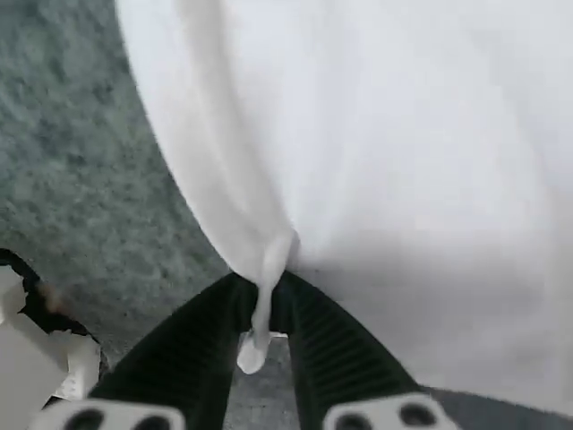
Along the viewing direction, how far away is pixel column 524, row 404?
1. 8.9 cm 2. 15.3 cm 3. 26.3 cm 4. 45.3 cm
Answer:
2
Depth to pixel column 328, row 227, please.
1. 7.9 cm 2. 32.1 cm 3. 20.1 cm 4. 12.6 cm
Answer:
4
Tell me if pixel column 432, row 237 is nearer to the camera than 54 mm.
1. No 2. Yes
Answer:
1
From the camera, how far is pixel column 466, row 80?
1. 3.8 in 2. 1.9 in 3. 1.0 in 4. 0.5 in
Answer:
1
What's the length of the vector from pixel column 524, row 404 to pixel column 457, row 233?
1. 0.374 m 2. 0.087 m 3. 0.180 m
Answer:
2
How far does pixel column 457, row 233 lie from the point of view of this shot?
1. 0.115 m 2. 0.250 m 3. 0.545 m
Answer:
1
